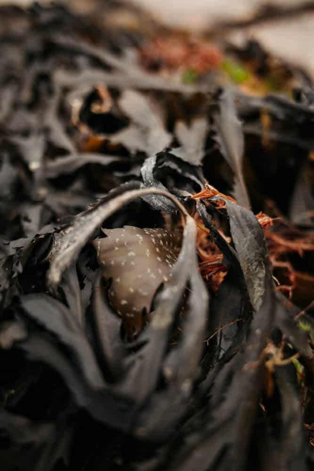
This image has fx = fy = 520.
In camera coordinates, the black kelp blade near x=232, y=143 has a depth of 217 millimetres.
